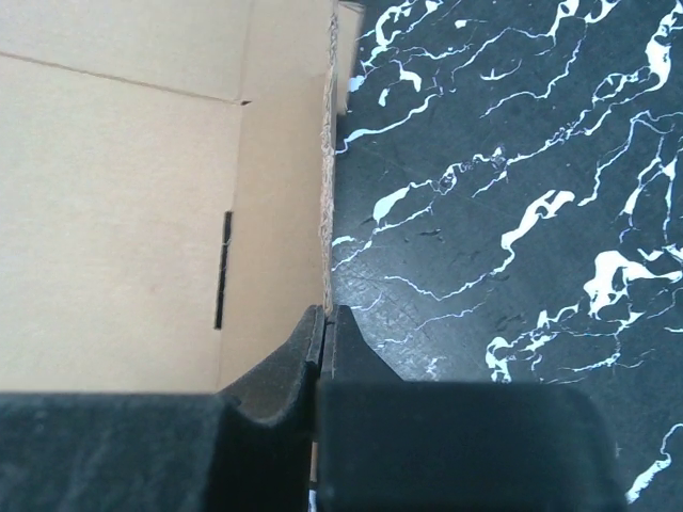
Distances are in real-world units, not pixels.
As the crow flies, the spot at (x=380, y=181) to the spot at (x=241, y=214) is 3.1 in.
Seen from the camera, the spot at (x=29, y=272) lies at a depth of 9.6 in.
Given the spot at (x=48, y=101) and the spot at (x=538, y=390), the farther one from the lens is the spot at (x=48, y=101).
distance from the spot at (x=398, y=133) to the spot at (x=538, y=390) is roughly 9.8 in
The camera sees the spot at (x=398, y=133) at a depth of 10.6 in.
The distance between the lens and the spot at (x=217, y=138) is 10.2 in.
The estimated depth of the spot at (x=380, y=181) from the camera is 10.4 in.
